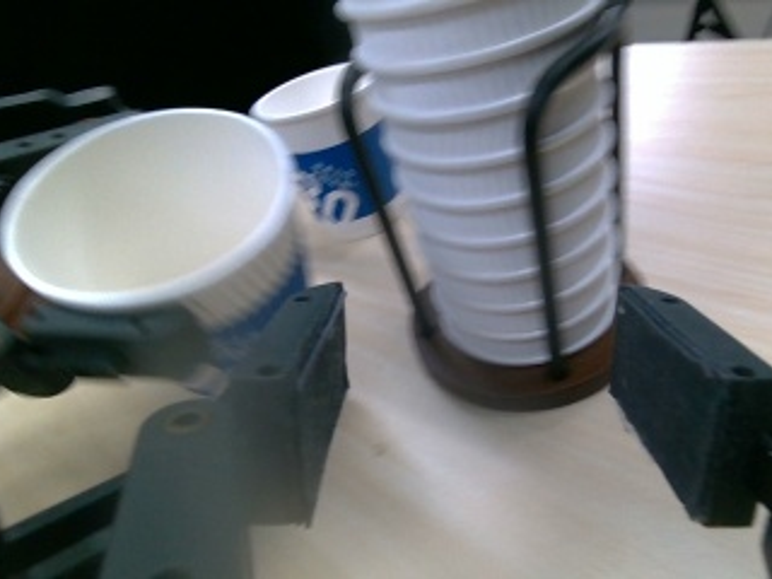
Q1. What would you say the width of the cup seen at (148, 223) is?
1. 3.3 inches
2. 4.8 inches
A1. 1. 3.3 inches

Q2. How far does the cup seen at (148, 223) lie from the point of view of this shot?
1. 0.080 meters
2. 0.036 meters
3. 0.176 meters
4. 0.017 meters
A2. 3. 0.176 meters

